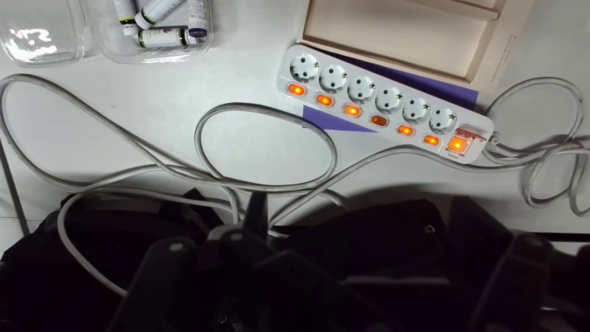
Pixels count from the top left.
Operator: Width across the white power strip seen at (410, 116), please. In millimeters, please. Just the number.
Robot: 73
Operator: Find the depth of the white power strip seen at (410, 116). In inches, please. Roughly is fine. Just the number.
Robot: 19
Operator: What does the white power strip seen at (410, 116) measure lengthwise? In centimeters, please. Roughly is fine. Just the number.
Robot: 31
